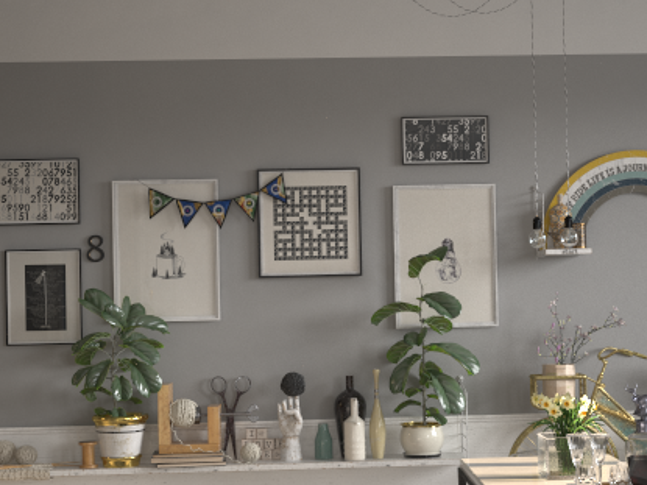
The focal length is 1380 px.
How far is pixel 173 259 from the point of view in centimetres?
772

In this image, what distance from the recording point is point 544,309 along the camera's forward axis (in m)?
7.74

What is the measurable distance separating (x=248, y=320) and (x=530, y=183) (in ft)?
5.80

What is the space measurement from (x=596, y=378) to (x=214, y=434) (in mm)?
2163

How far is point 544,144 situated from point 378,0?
4.08 feet

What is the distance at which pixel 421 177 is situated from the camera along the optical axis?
7764mm

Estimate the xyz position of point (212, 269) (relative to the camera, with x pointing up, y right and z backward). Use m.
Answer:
(-0.15, -0.61, -7.72)

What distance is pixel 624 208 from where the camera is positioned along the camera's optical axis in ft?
25.5

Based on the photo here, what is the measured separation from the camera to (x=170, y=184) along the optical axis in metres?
7.74

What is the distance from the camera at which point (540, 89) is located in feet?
25.6

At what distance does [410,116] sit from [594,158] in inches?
42.2

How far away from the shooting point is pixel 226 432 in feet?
25.2

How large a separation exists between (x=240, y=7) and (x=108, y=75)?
0.83 metres

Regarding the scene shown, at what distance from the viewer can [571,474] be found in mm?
5600

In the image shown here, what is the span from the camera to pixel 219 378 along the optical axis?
7.72 m

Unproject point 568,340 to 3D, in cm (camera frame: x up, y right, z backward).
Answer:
(-56, 138, -774)

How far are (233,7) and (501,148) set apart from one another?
67.2 inches

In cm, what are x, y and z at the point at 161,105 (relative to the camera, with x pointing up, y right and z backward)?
(77, -90, -777)
